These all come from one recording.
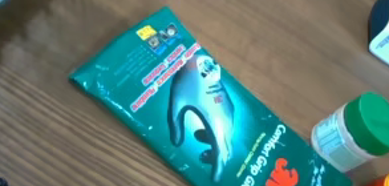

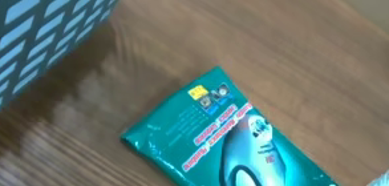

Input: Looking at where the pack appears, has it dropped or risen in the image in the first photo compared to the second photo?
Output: risen
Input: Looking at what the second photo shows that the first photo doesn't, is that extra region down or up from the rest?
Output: up
